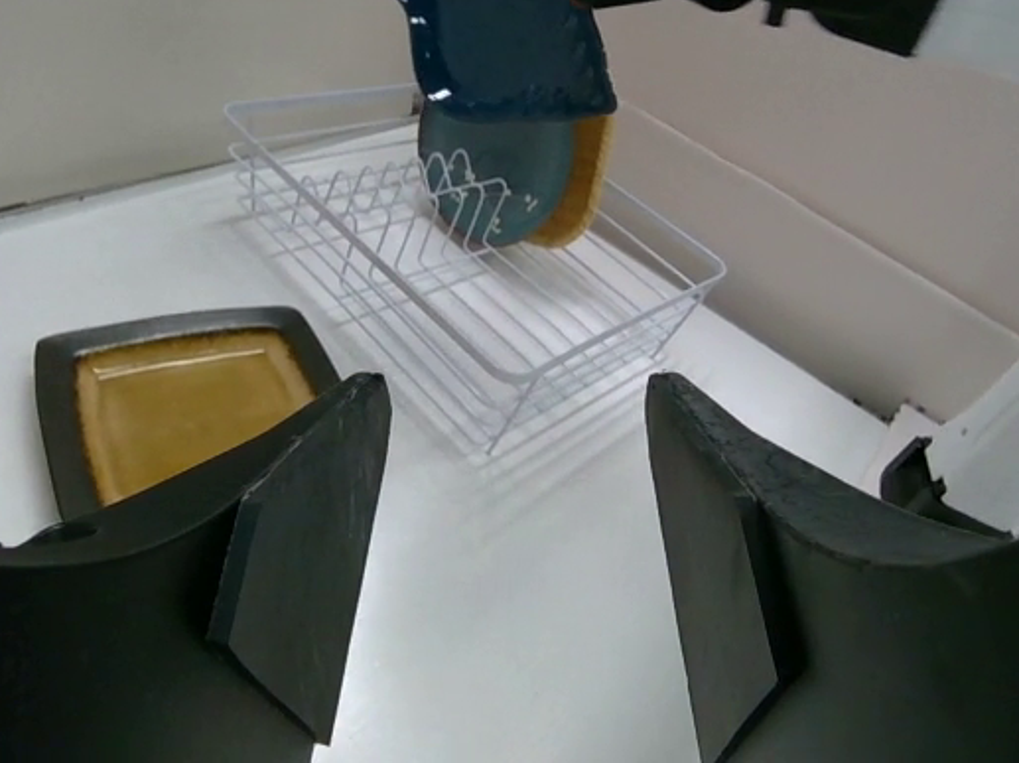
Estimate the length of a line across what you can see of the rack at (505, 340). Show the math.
Actual span ≈ 48.6 cm
Edge pixels: (256, 101), (632, 379)
Apparent span = sqrt((632 - 256)^2 + (379 - 101)^2) = 468 px
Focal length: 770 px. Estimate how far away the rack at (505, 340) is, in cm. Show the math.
Depth = focal length * actual span / apparent span = 770 * 48.6 / 468 = 80.0 cm
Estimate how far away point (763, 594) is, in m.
0.072
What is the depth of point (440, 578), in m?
0.518
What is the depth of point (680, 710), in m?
0.492
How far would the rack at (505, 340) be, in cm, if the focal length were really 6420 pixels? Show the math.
Depth = focal length * actual span / apparent span = 6420 * 48.6 / 468 = 666.7 cm
